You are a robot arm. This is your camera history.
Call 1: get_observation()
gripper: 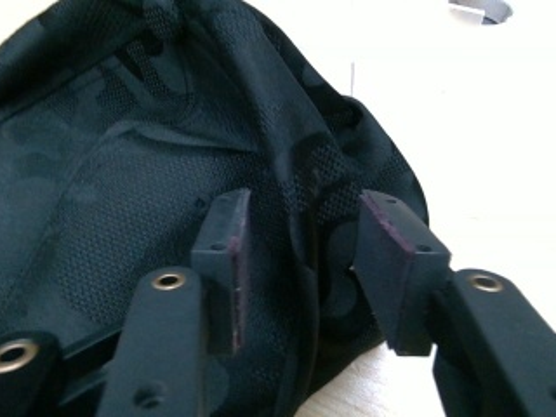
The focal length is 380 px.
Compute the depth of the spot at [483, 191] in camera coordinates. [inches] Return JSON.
{"answer_in": 7.9}
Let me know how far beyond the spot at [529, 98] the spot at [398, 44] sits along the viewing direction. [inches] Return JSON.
{"answer_in": 1.5}
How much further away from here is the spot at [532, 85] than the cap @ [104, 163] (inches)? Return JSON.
{"answer_in": 4.8}
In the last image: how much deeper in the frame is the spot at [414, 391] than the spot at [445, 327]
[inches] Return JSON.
{"answer_in": 3.1}
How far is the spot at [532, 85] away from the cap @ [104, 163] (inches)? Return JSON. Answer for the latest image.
{"answer_in": 10.4}
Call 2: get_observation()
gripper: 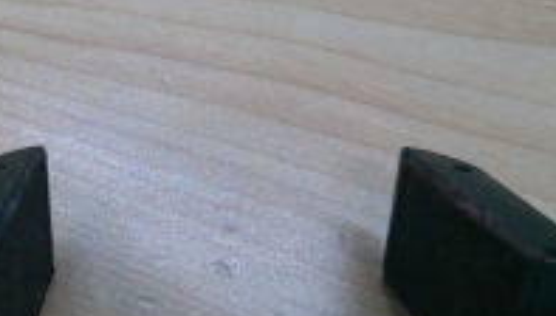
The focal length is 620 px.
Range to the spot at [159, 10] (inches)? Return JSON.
{"answer_in": 5.2}
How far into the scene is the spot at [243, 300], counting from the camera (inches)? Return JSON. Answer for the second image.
{"answer_in": 4.0}
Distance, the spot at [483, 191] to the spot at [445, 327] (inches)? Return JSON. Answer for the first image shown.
{"answer_in": 6.1}
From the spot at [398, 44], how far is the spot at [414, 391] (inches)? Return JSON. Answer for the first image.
{"answer_in": 9.3}
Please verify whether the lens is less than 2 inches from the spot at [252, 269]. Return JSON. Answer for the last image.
{"answer": false}
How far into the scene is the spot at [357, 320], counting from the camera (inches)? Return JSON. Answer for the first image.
{"answer_in": 4.7}
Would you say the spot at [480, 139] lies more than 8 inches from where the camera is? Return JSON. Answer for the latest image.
{"answer": false}
